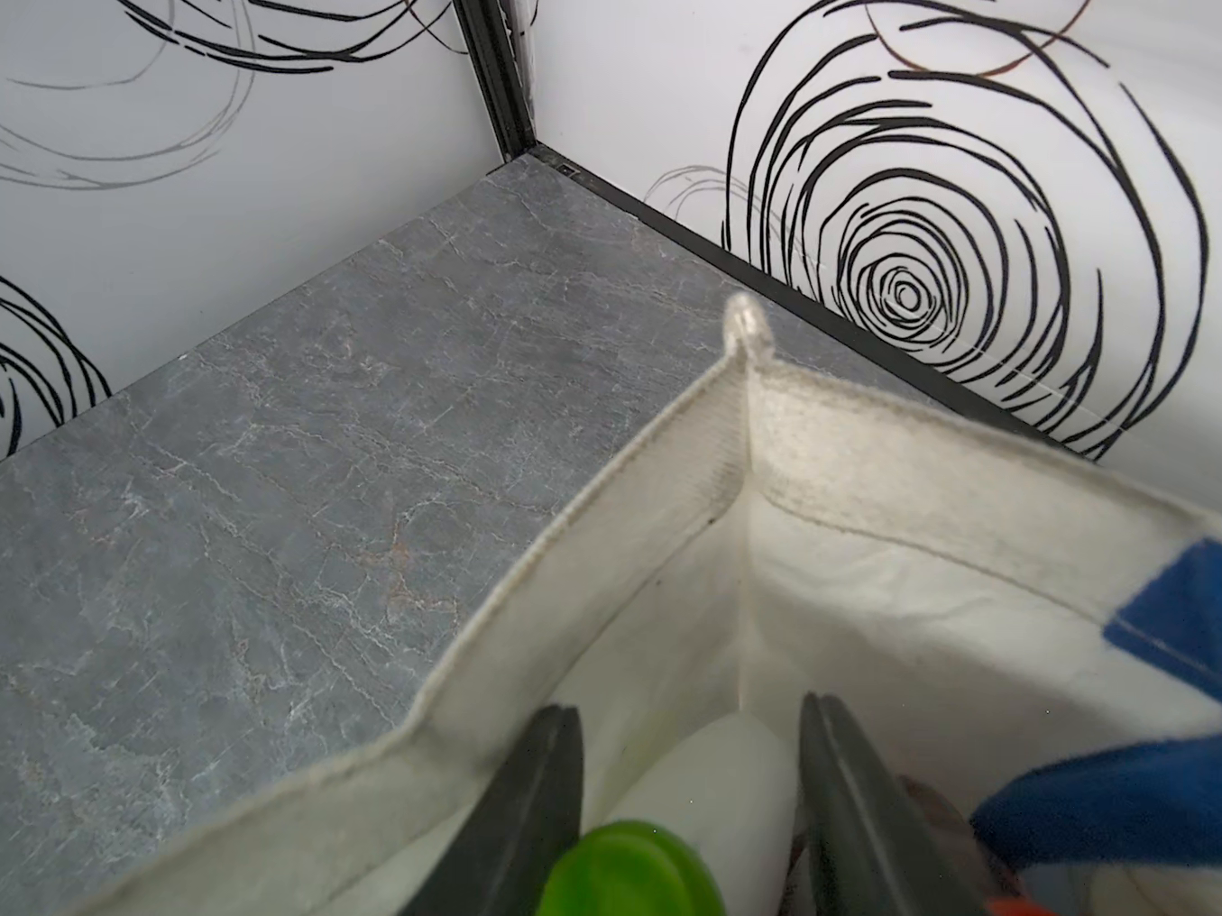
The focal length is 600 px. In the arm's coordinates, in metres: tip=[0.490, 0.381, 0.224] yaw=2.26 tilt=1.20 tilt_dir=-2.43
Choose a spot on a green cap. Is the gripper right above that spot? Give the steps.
Green cap: pixel (636, 874)
Spot straight below the gripper: (724, 879)
Gap right in the image ~ -0.005 m
Gap up in the image ~ -0.019 m
Image right, in the arm's axes = (cos(yaw), sin(yaw)) = (cos(2.26), sin(2.26)) = (-0.636, 0.772)
Image up, in the arm's axes = (-sin(yaw), cos(yaw)) = (-0.772, -0.636)
Move = gap right * image right + gap up * image up = -0.005 * (-0.636, 0.772) + (-0.019) * (-0.772, -0.636) = (0.018, 0.008) m
New position = tip + move = (0.490, 0.381) + (0.018, 0.008) = (0.508, 0.389) m
Distance to move = sqrt(0.018**2 + 0.008**2) = 0.01970 m
Lined up (within 0.02 m)? 0.01970 < 0.02, so yes
